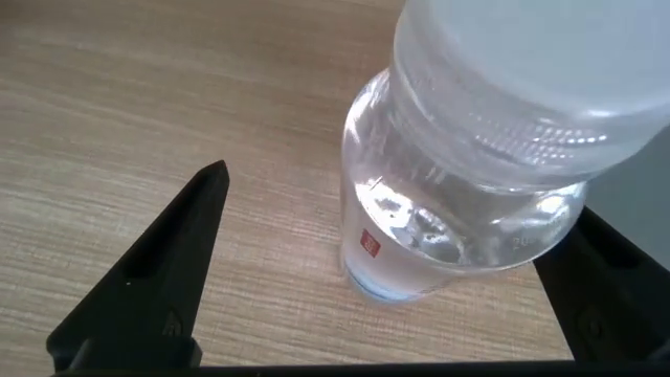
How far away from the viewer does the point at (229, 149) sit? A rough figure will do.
Approx. 27cm.
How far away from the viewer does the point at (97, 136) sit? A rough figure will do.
Approx. 26cm.
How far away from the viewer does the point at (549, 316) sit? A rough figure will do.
Approx. 24cm.
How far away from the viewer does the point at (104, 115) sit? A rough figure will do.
Approx. 27cm.
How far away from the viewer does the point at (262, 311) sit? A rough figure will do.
Approx. 23cm.
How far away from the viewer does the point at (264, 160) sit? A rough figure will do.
Approx. 27cm.
